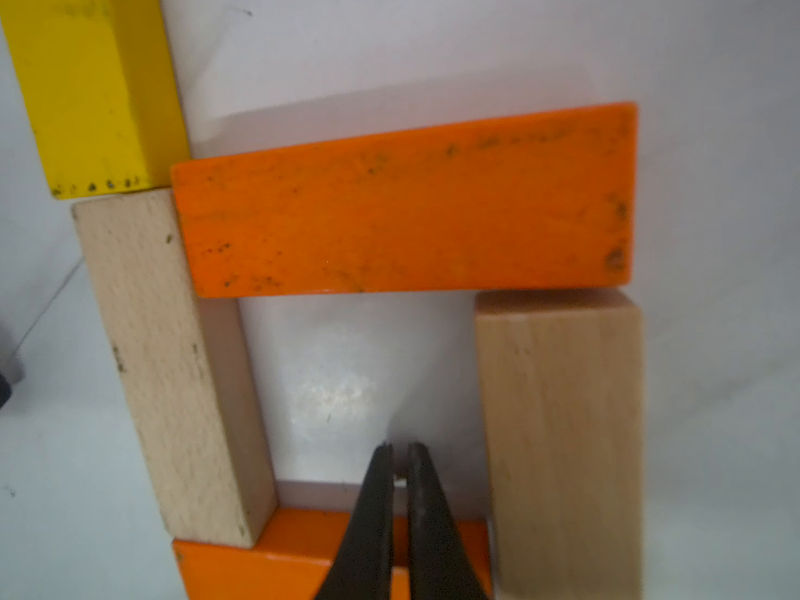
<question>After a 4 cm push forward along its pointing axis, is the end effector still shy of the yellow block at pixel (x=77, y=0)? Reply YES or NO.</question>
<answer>NO</answer>
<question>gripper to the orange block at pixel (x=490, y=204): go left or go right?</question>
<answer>right</answer>
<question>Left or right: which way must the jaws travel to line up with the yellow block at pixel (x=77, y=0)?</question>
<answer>left</answer>
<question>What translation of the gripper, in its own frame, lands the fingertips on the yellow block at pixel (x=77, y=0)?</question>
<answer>left by 6.5 cm, up by 9.9 cm, forward by 2.4 cm</answer>
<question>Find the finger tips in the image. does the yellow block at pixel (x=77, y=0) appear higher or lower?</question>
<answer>higher</answer>
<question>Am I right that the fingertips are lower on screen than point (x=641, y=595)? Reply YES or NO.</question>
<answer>NO</answer>
